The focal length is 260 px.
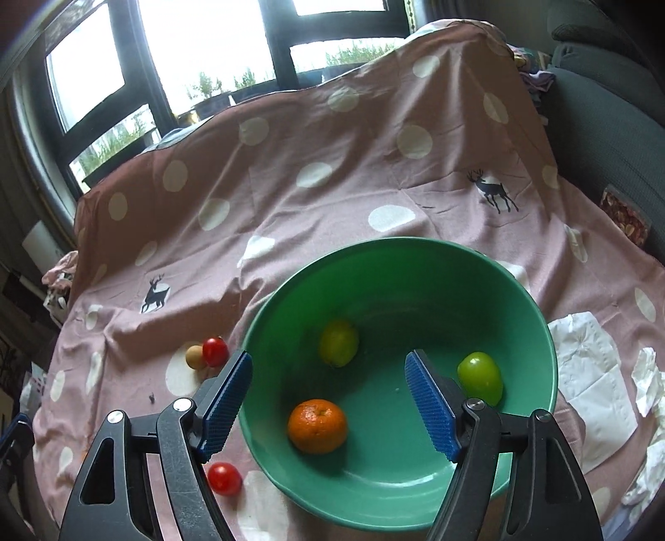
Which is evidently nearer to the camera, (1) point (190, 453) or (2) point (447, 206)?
(1) point (190, 453)

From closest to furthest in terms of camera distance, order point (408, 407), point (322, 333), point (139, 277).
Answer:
1. point (408, 407)
2. point (322, 333)
3. point (139, 277)

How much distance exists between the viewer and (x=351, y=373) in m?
0.211

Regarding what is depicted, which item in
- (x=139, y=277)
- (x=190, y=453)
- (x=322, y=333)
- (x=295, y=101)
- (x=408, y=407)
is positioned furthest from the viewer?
(x=295, y=101)

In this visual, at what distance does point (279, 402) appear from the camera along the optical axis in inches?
7.08

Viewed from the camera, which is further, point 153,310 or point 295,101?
point 295,101

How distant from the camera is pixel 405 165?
40.1cm

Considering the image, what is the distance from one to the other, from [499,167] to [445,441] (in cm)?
46.2

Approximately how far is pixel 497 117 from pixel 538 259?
0.281 meters

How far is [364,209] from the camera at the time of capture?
371mm

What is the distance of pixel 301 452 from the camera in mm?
154

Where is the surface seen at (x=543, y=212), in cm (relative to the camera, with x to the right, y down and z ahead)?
(35.8, -12.3, 31.0)

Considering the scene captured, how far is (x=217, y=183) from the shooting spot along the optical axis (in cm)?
43.8

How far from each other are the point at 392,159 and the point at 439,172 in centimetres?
8.8

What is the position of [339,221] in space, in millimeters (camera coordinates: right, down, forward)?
(12, -92, 361)

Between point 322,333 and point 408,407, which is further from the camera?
point 322,333

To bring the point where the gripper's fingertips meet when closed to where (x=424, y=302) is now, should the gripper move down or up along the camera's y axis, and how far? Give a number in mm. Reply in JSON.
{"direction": "up", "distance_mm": 21}

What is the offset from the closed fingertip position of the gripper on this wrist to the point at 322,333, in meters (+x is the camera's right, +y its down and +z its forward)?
(-0.009, 0.003, 0.081)

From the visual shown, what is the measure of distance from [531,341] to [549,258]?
0.203 meters

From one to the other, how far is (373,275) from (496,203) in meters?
0.278

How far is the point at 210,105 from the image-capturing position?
34.99 inches

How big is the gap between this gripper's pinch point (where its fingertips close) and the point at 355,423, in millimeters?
90

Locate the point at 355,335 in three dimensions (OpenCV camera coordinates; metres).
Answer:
(0.019, 0.041, 0.209)

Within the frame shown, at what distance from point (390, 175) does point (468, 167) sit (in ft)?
0.467

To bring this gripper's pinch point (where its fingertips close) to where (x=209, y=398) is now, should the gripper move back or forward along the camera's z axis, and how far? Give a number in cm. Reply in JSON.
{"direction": "back", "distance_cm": 5.3}

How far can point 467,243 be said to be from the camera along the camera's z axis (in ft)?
0.922

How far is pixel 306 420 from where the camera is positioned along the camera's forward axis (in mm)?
156
